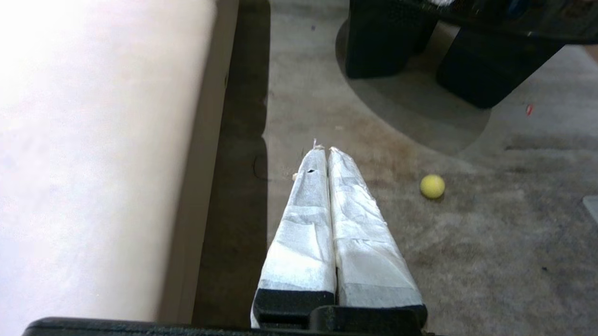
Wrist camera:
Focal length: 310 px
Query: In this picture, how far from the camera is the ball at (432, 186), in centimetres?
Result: about 87.0 centimetres
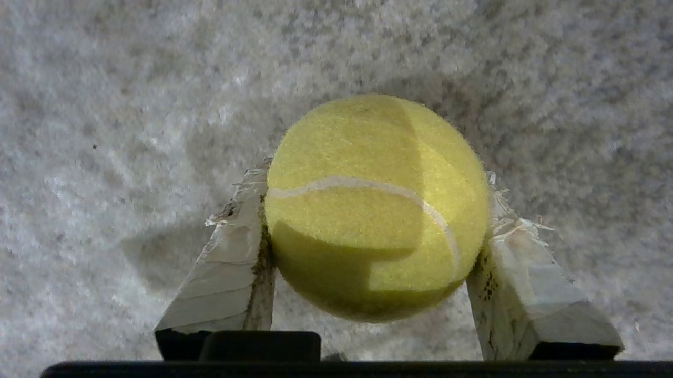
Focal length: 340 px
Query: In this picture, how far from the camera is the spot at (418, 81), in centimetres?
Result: about 12.2 centimetres
